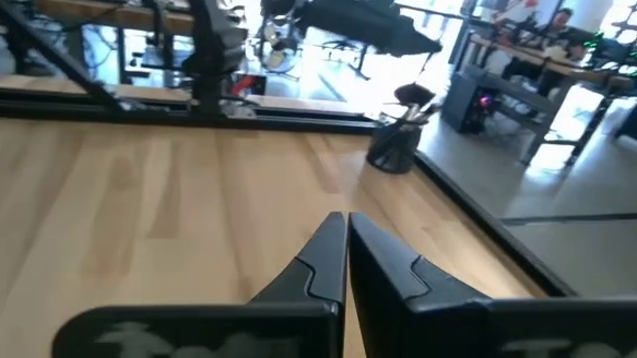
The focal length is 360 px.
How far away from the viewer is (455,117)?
3399 millimetres

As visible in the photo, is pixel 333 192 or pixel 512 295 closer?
pixel 512 295

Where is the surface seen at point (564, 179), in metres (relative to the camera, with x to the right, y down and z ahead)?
(2.029, 0.005, 2.910)

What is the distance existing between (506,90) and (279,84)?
209.5 cm

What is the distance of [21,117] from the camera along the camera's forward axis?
1.705 ft

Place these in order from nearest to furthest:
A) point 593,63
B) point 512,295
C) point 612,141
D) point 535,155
point 512,295, point 593,63, point 535,155, point 612,141

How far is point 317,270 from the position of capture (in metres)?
0.07

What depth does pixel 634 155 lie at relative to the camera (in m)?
3.82

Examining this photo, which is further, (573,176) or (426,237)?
(573,176)

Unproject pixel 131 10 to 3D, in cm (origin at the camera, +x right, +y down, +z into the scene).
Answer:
(-71.8, -64.8, 134.2)

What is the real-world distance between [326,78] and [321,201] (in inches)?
143.30

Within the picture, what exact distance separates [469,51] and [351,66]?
145.6 centimetres

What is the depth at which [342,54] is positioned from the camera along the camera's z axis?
15.485 feet

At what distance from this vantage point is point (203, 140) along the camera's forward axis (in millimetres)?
577

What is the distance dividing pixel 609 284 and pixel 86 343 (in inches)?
94.14

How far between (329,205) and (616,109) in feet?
16.80

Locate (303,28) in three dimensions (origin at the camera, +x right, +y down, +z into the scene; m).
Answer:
(-0.022, -0.213, 0.500)

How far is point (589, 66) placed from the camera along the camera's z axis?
284.2 cm

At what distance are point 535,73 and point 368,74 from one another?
1784 millimetres

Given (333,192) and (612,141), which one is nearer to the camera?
(333,192)

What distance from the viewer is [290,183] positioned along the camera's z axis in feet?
1.69

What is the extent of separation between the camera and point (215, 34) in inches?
21.33

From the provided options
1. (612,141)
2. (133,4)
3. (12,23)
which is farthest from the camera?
(612,141)
